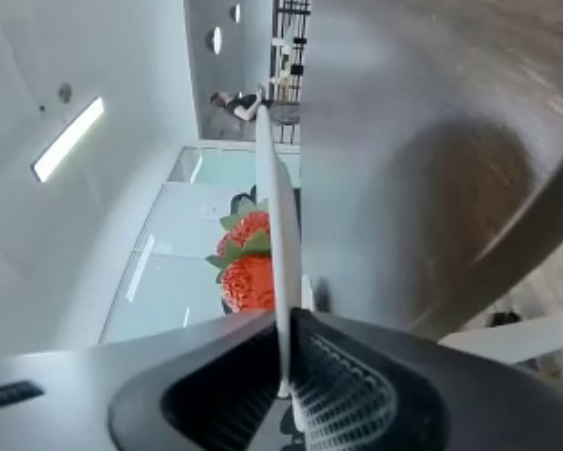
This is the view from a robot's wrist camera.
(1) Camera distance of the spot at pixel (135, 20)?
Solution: 9.1 ft
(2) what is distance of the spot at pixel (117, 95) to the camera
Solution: 11.7 ft
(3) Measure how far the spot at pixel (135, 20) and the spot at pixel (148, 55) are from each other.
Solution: 1.7 ft
